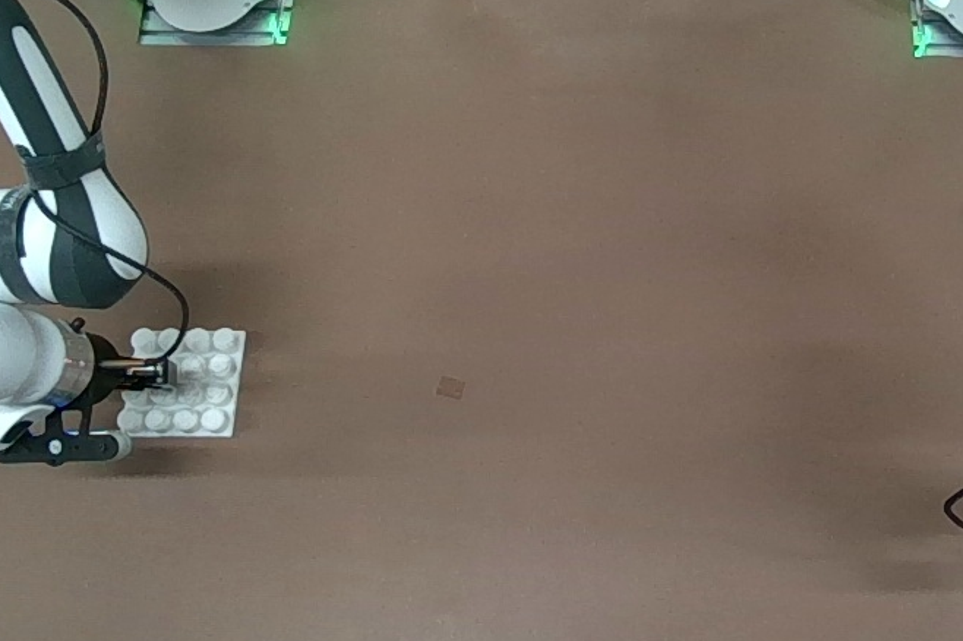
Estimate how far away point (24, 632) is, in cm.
102.2
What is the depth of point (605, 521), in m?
1.059
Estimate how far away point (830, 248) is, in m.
1.166
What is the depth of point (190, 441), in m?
1.087
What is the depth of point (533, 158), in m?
1.209
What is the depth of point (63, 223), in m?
0.745
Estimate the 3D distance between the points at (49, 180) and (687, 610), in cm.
72.3
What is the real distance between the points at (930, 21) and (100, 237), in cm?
105.5
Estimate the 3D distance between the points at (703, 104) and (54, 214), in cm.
77.7
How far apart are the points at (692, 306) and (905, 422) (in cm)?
27.9
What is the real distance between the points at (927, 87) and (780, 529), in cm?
61.4
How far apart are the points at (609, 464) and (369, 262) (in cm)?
38.4
